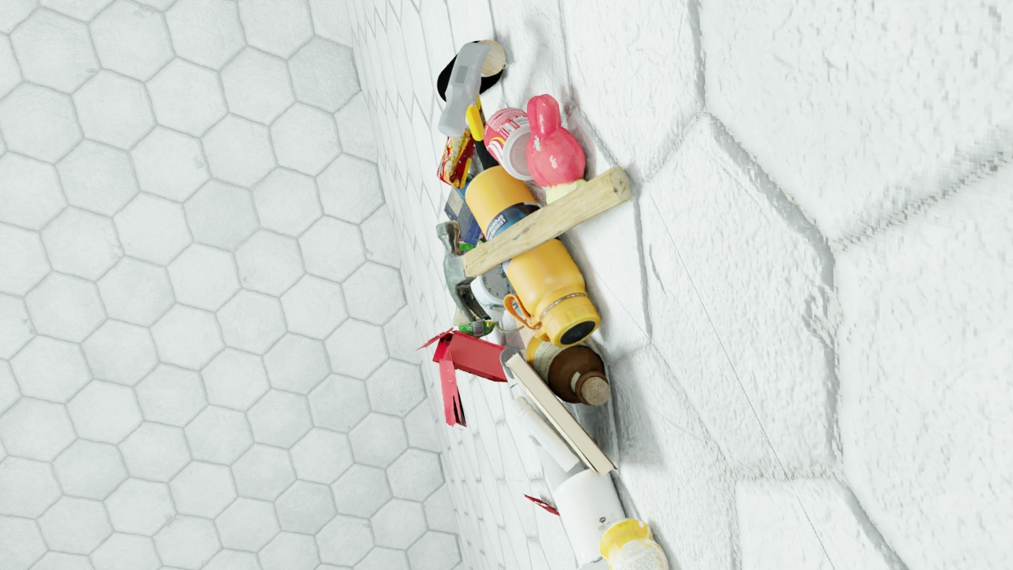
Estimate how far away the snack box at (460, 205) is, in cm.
122.0
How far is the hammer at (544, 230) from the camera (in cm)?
77.4
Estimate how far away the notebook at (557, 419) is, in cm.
84.9
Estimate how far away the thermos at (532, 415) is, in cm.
101.8
